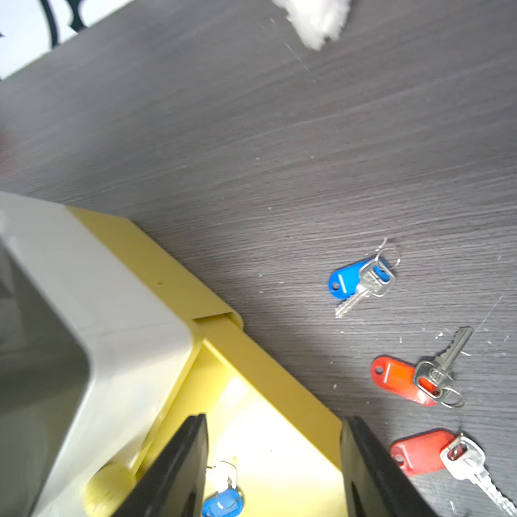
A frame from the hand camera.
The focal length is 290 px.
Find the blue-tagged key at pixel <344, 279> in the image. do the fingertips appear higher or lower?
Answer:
Lower.
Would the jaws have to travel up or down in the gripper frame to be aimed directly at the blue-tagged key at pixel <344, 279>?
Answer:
Down.
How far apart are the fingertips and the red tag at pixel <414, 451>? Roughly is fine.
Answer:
167 millimeters.
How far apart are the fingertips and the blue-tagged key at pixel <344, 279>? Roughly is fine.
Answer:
154 millimeters.
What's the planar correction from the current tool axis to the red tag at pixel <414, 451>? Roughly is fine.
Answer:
Right: 95 millimeters, down: 119 millimeters.
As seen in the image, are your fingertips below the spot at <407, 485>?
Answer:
No.
